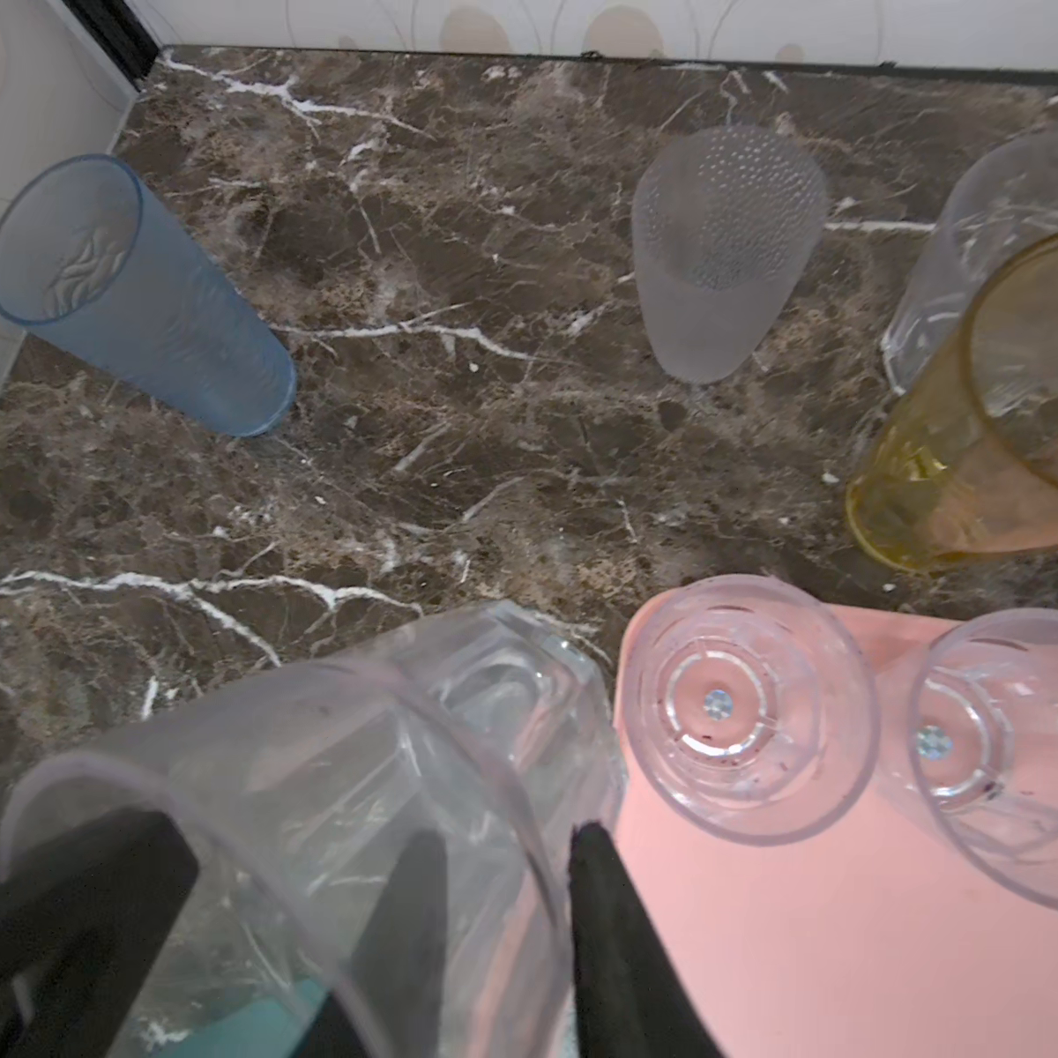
The breadth of the frosted whitish dimpled tumbler near (733, 204) is about 7.4 centimetres.
